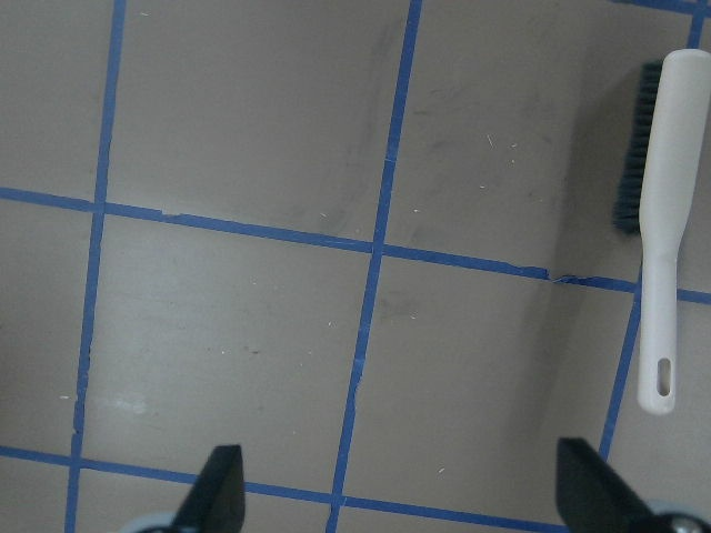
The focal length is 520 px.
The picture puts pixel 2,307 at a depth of 46 centimetres.
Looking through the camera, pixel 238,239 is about 45 centimetres away.
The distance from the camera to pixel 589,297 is 46 centimetres.
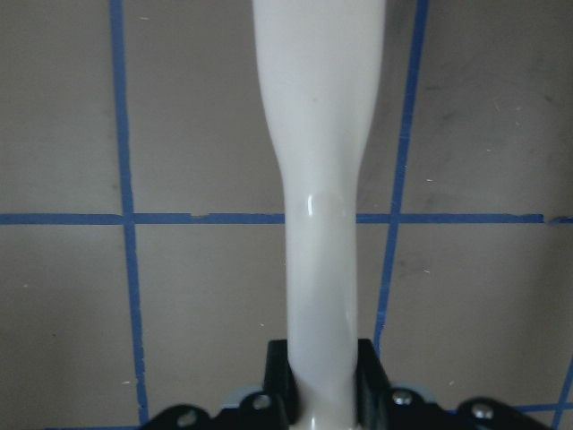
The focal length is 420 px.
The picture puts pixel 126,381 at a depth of 42 centimetres.
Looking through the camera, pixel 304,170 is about 13 centimetres away.
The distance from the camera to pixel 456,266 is 42 centimetres.
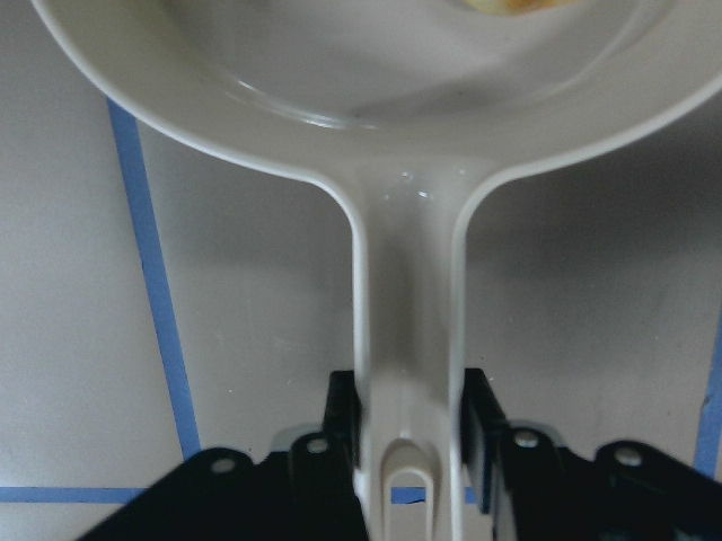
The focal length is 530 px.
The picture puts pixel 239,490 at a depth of 10 centimetres.
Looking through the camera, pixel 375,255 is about 16 centimetres away.
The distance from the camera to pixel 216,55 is 18 centimetres.
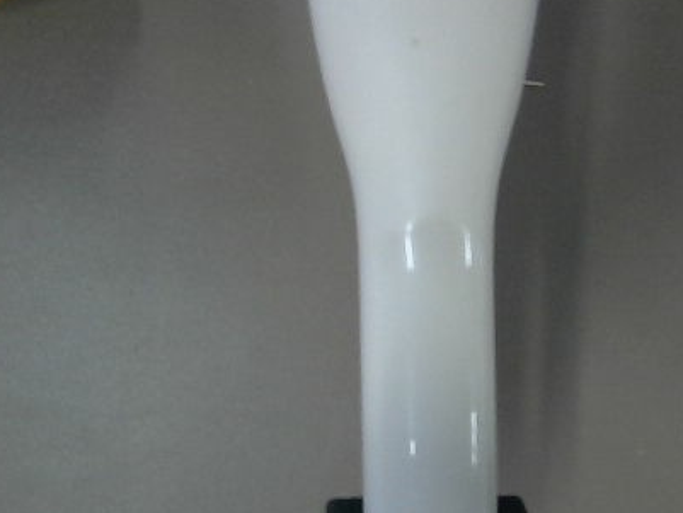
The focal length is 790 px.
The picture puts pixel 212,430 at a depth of 23 centimetres.
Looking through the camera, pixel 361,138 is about 13 centimetres away.
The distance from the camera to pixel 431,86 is 12 centimetres.
